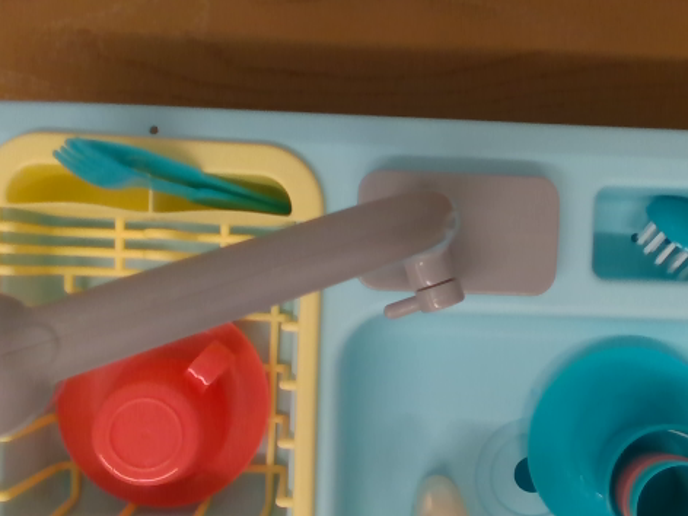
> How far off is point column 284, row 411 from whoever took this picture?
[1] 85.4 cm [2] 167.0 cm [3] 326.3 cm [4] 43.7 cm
4
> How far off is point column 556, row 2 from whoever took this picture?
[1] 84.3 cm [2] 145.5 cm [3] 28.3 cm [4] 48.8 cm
4
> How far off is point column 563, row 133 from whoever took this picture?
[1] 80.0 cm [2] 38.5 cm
2
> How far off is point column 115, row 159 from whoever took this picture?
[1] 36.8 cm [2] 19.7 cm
1
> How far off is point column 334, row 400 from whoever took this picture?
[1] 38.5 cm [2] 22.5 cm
1
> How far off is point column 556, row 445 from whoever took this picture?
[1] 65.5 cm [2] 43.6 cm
2
